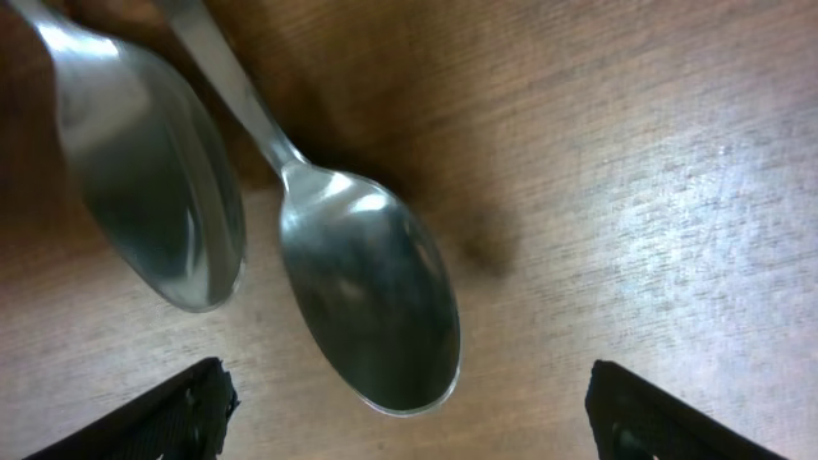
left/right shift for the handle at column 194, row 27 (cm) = 4.7 left
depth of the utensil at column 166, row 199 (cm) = 9.1
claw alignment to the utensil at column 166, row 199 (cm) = 5.2 left, 3.9 up
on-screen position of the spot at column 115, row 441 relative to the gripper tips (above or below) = below
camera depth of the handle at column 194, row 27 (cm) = 9.2
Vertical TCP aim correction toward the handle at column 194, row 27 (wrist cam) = up
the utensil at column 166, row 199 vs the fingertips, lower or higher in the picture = higher
